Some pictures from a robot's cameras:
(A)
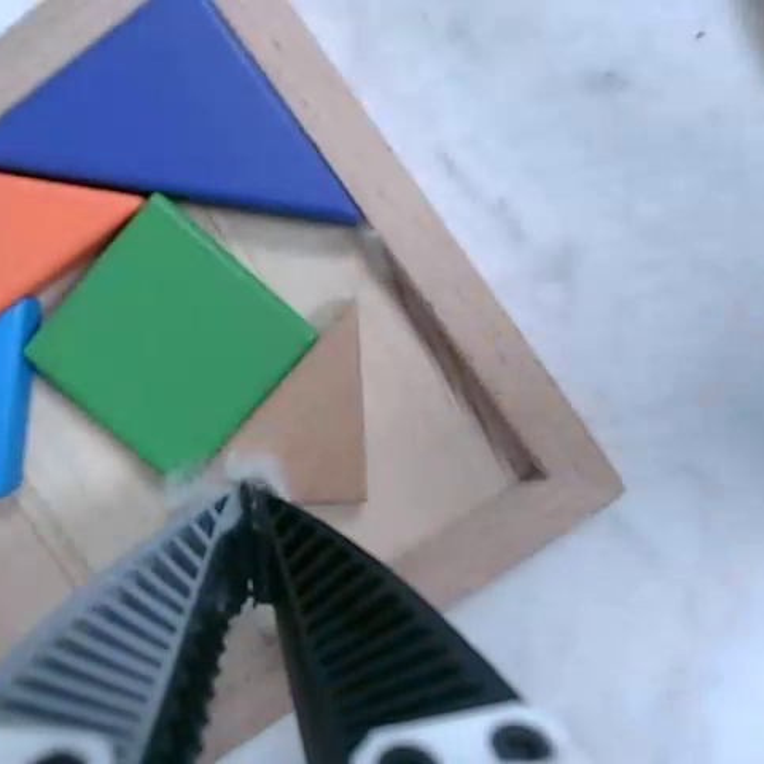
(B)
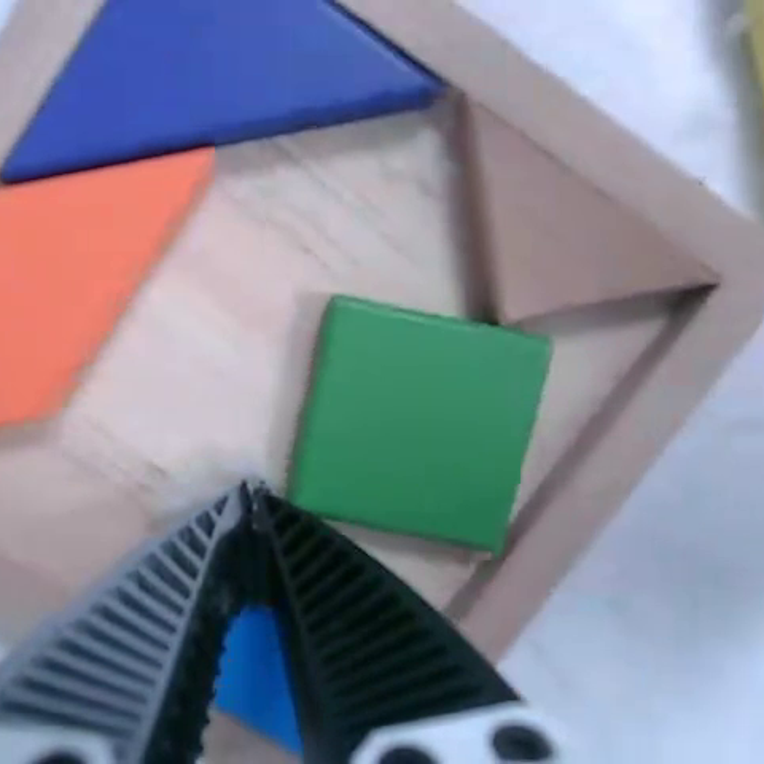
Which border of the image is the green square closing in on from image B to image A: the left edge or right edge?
left edge
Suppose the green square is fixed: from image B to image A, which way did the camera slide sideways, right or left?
right
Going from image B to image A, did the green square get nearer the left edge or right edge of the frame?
left edge
